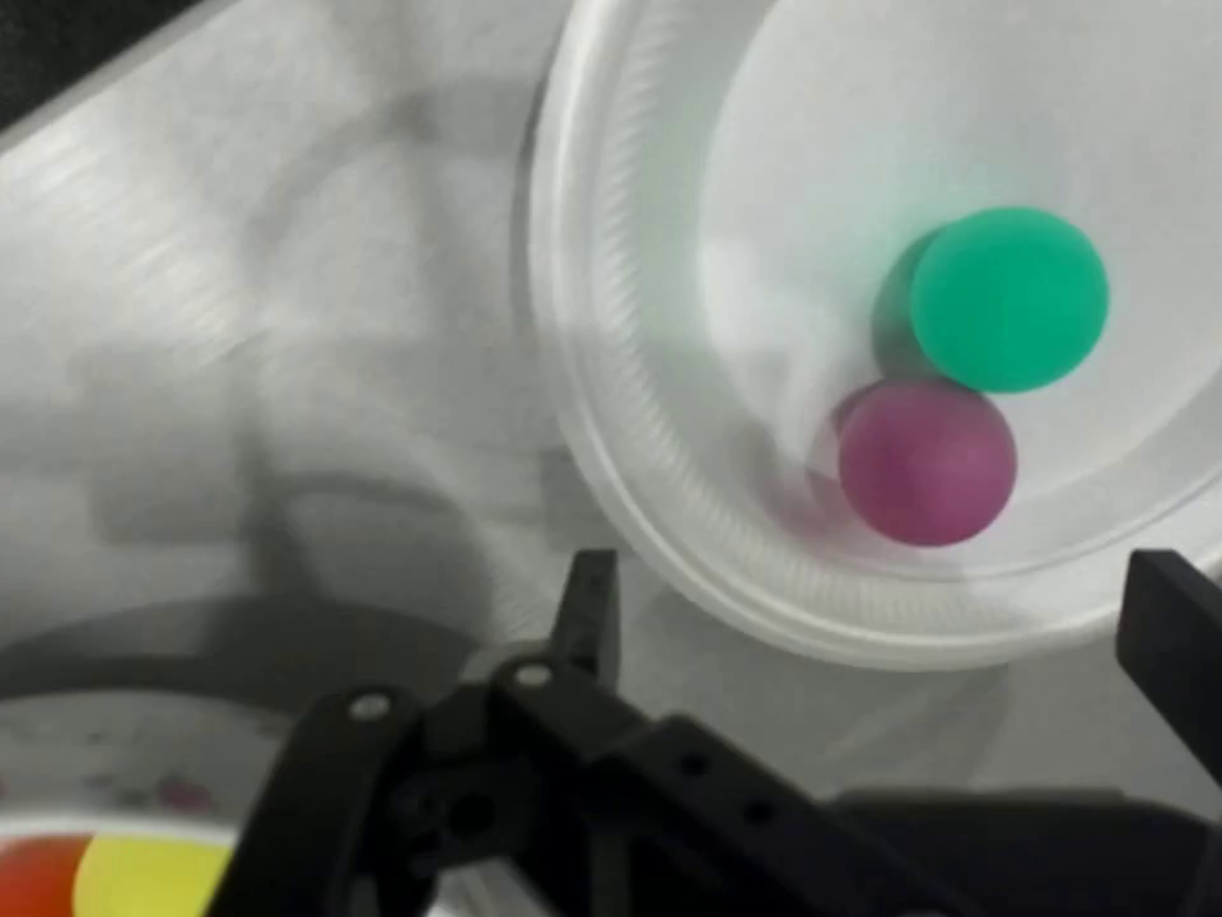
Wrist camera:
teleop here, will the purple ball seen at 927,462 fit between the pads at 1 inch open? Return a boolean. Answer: false
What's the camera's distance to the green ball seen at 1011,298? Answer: 7.8 inches
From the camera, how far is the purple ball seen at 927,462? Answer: 8.0 inches
